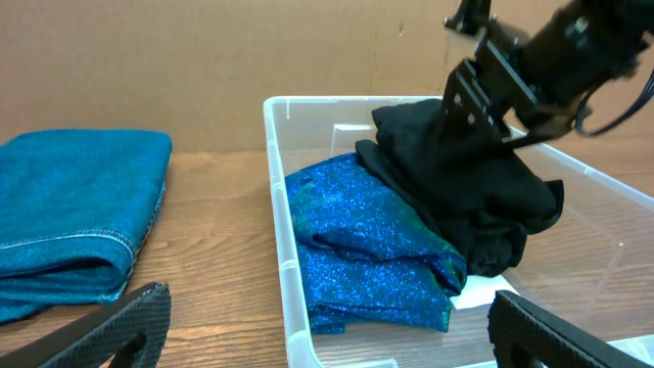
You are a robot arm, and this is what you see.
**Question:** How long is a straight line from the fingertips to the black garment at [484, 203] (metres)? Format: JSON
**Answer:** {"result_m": 0.248}

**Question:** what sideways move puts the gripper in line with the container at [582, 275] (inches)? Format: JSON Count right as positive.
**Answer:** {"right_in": 9.4}

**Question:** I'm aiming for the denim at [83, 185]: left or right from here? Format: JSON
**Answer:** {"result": "left"}

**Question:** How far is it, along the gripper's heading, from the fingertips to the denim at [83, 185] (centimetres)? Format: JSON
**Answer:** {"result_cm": 25.9}

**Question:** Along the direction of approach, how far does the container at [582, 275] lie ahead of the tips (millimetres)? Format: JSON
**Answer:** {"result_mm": 170}

